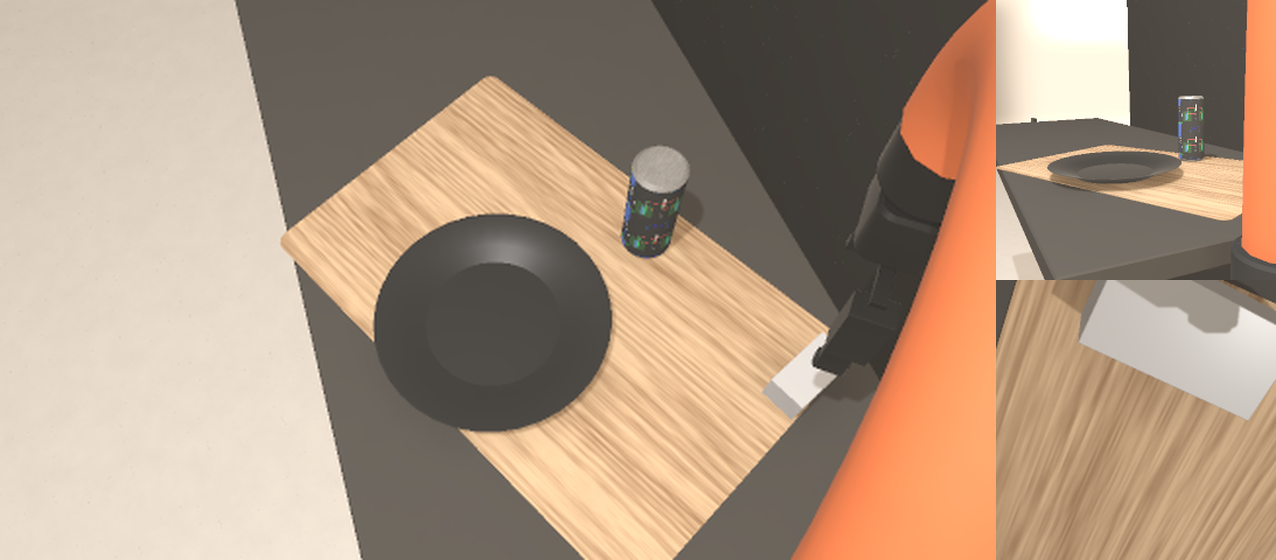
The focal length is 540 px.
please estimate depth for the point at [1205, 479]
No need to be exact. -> 27 centimetres
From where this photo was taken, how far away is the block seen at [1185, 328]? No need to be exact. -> 20 centimetres
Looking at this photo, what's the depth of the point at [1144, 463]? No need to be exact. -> 26 centimetres
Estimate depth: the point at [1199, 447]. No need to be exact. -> 26 centimetres
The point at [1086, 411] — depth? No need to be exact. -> 25 centimetres
